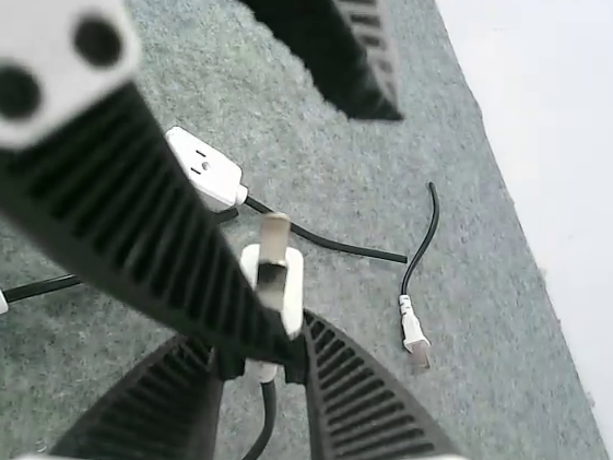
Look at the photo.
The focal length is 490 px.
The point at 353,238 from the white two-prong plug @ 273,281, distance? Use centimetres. About 23.7 centimetres.
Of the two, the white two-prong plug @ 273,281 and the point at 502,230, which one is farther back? The point at 502,230.
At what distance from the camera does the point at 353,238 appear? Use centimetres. Around 35.0 centimetres.
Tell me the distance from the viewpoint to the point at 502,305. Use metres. 0.427 metres or so.
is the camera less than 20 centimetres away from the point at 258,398 No
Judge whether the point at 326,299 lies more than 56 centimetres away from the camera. No
